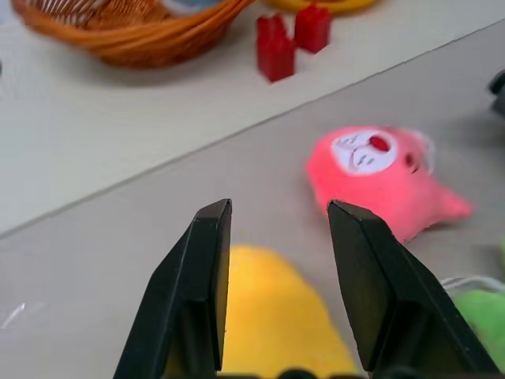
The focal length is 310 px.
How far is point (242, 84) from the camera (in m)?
0.331
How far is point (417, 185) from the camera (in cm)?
18.2
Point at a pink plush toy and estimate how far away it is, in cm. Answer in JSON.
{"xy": [375, 169], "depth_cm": 18.3}
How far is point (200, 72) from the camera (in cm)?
34.8
